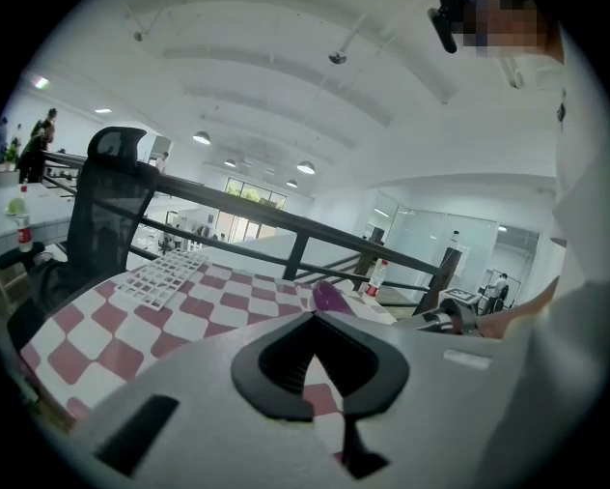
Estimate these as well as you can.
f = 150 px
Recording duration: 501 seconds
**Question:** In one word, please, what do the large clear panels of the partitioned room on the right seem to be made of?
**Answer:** Glass

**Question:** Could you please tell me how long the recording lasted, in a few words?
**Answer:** 501 seconds

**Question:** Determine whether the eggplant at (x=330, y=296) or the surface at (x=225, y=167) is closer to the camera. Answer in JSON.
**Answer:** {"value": "eggplant at (x=330, y=296)"}

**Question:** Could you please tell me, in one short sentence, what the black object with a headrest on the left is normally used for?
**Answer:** It is a chair, normally used for sitting on.

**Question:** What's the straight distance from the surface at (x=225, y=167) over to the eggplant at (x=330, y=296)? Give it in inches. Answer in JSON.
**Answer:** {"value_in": 290.0}

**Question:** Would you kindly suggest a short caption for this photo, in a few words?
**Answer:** Gripper above a checkered table indoors

